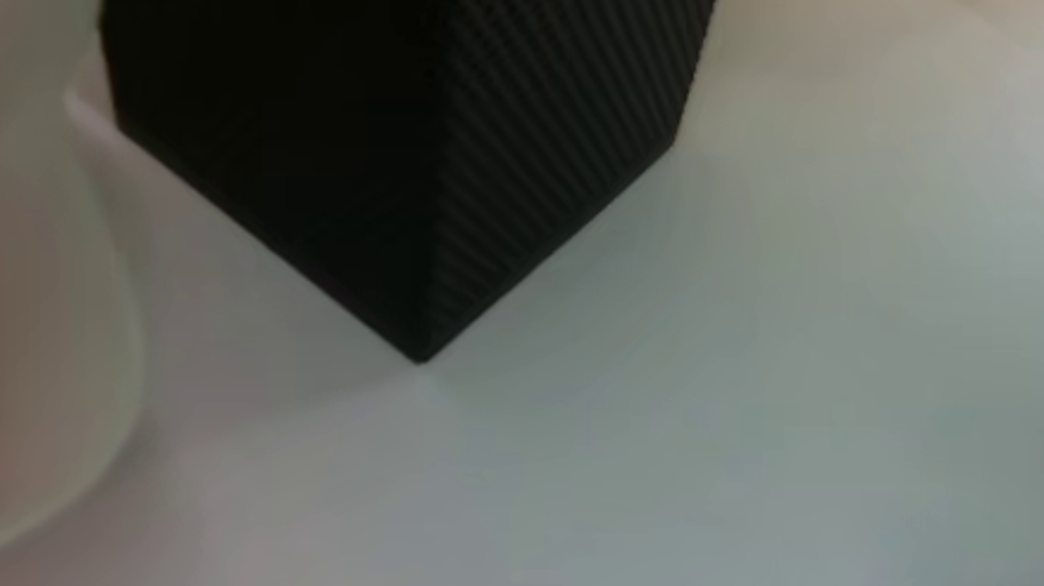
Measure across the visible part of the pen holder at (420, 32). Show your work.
Physical span ≈ 9.7 cm
Edge pixels: (108, 78), (694, 78)
Apparent span = 694 − 108 = 586 px
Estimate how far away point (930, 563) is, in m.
0.244
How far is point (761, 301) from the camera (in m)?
0.265
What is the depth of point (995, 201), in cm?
28.9
